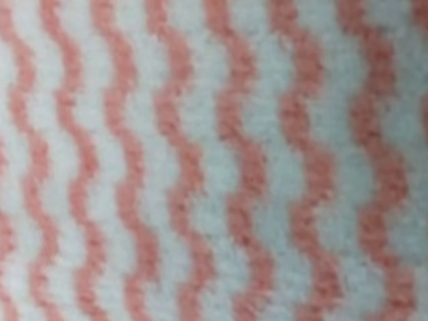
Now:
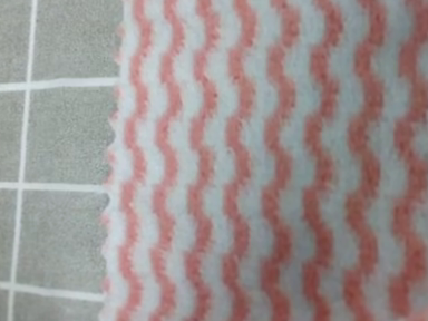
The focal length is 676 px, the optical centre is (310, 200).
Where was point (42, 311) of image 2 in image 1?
out of view
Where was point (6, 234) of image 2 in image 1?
out of view
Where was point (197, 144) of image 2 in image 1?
out of view
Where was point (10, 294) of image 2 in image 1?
out of view
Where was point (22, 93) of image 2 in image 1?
out of view
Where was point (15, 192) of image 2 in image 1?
out of view
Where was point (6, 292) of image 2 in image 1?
out of view
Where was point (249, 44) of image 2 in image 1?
out of view
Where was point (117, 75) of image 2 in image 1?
out of view
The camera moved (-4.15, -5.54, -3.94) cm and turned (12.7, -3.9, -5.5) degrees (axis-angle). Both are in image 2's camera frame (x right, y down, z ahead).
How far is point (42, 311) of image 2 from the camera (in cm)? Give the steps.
Same point in image 1: out of view, so can't triangulate
Depth by eye ≈ 25.0 cm
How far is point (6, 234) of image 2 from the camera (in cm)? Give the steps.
Same point in image 1: out of view, so can't triangulate
Depth by eye ≈ 26.2 cm
